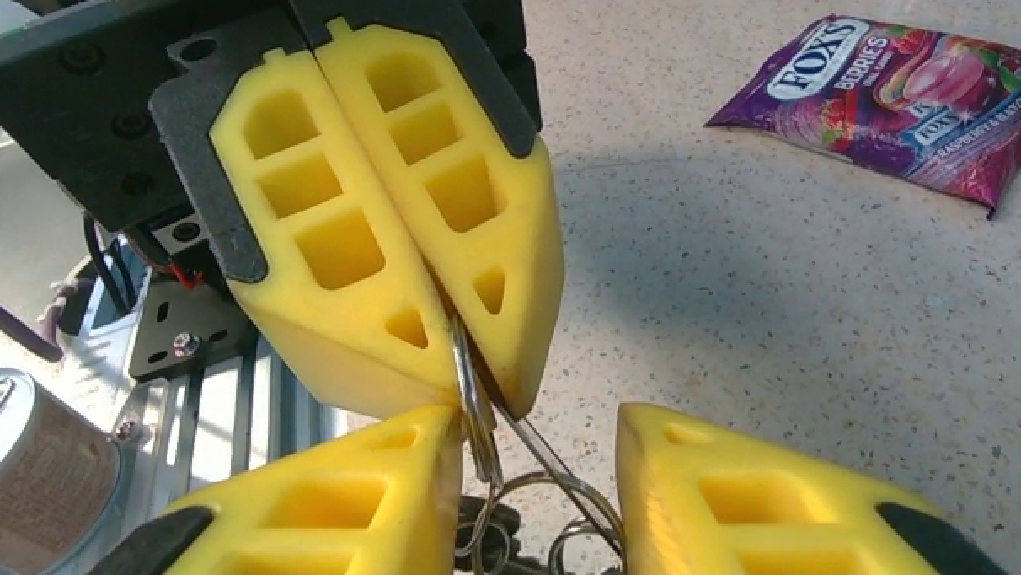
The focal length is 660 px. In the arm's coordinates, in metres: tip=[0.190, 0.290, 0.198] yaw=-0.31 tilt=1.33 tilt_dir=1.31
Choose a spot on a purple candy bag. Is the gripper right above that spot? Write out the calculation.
Purple candy bag: pixel (905, 100)
Spot straight below the gripper: (537, 437)
Error right in the image ≈ 0.184 m
Error up in the image ≈ 0.263 m
Image right, in the arm's axes = (cos(yaw), sin(yaw)) = (cos(-0.31), sin(-0.31)) = (0.952, -0.305)
Image up, in the arm's axes = (-sin(yaw), cos(yaw)) = (0.305, 0.952)
Move = error right × image right + error up × image up = 0.184 × (0.952, -0.305) + 0.263 × (0.305, 0.952) = (0.255, 0.194) m
New position = tip + move = (0.190, 0.290) + (0.255, 0.194) = (0.445, 0.484) m
Distance to move = √(0.255² + 0.194²) = 0.320 m
Lined up (within 0.02 m)? 0.320 ≥ 0.02, so no
